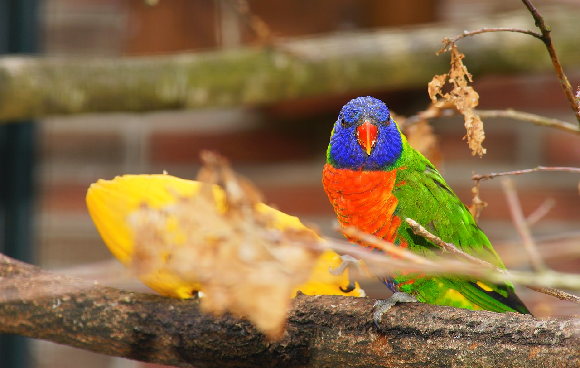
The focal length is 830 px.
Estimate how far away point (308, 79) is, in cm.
61.6
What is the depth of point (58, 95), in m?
0.58
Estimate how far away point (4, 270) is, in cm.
45.7
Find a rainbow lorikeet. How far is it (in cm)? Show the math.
Location: (399, 196)
Edge pixels: (338, 117), (491, 310)
Apparent size = √((491 − 338)² + (310 − 117)²) = 246 px
True size ≈ 14.0 cm
Distance = focal length × true size ÷ apparent size = 830 × 14.0 ÷ 246 = 47.2 cm
